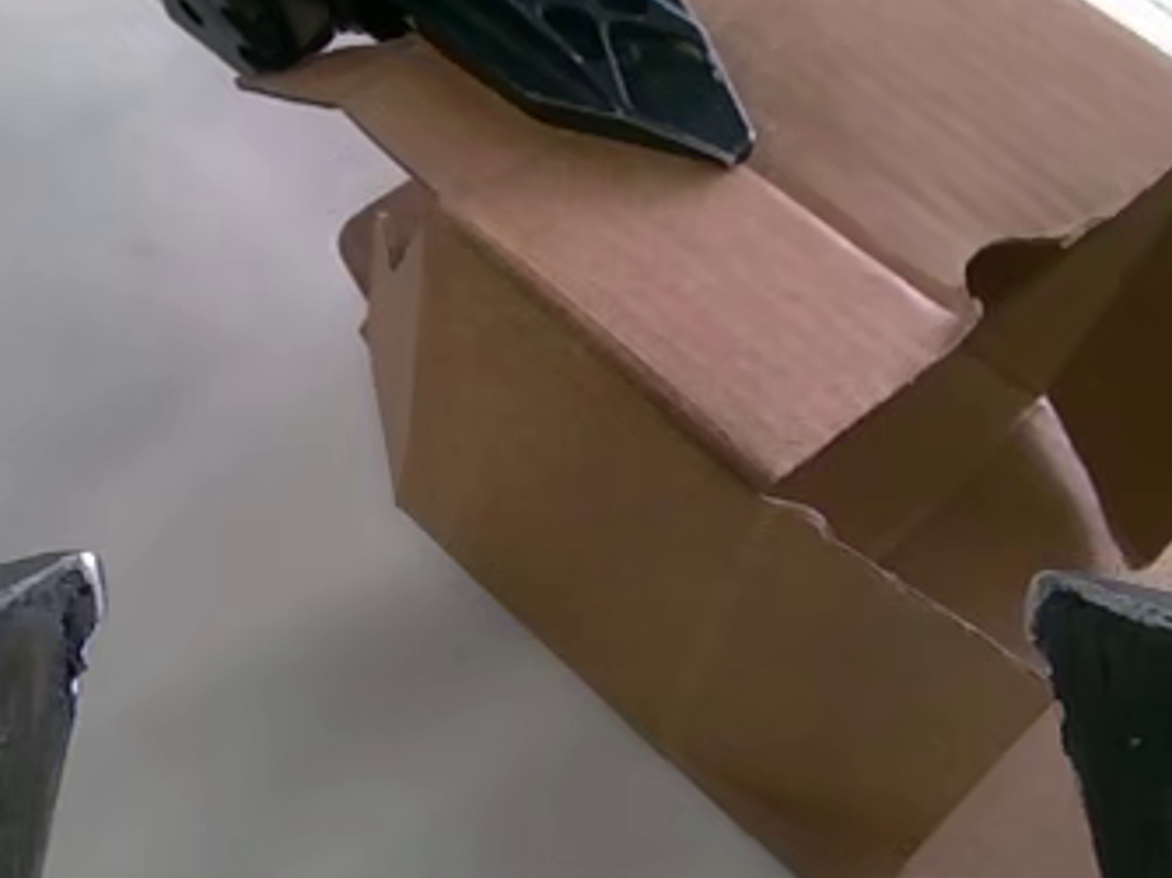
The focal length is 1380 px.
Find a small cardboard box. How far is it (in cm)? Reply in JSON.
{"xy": [767, 425], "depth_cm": 15.6}
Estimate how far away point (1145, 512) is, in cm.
23.1
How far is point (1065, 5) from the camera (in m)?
0.192
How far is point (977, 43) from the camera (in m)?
0.188
